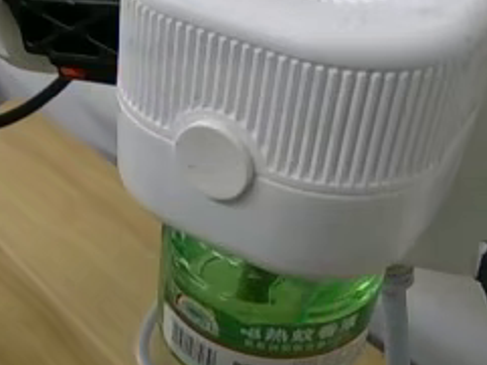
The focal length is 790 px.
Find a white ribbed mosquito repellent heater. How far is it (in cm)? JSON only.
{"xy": [308, 41], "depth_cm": 10.1}
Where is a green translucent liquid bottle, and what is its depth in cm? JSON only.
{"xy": [257, 333], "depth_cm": 15.5}
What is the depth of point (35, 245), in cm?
53.7
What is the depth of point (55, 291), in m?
0.500
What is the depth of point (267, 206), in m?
0.114
